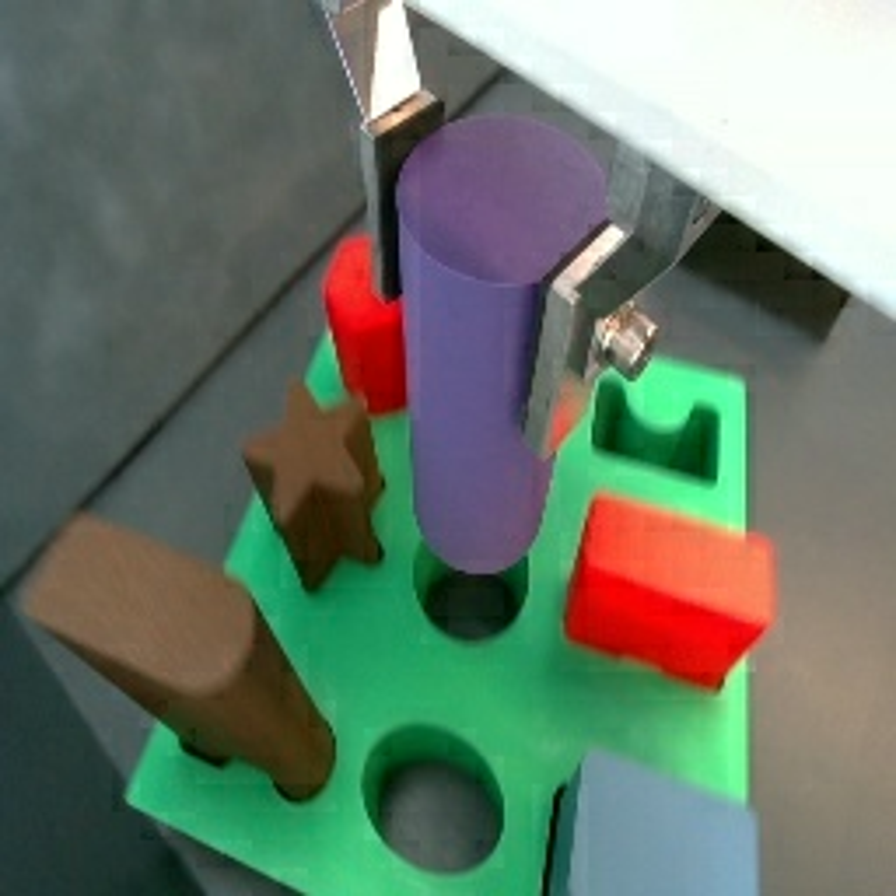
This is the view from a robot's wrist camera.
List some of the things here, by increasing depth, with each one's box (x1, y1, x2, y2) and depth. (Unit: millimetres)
- brown star block: [24, 514, 336, 798]; 137 mm
- blue gray block: [546, 752, 760, 896]; 156 mm
- red block: [567, 494, 777, 690]; 186 mm
- brown star block: [245, 385, 385, 592]; 216 mm
- green shape sorter board: [130, 357, 749, 896]; 222 mm
- red block: [322, 234, 406, 413]; 252 mm

